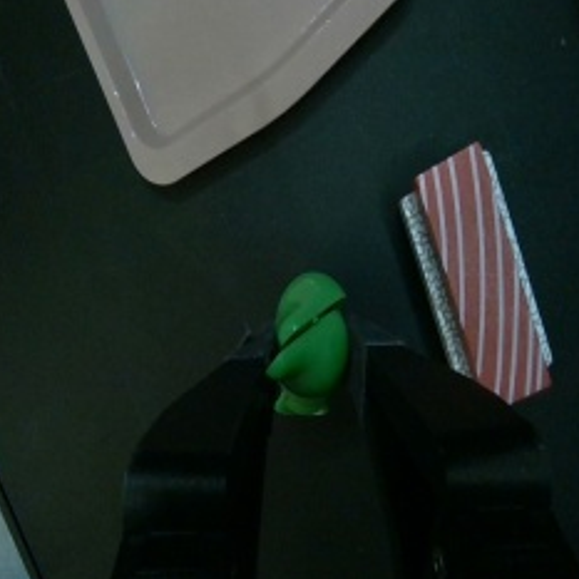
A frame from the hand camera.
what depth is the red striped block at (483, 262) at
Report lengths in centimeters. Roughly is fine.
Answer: 14 centimeters
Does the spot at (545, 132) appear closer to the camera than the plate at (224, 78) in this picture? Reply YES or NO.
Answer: YES
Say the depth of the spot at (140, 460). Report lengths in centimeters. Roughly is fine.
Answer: 7 centimeters
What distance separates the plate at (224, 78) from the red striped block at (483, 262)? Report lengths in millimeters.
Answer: 132 millimeters
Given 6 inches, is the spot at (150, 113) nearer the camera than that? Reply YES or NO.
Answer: NO
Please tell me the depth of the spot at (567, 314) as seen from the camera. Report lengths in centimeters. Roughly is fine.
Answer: 17 centimeters
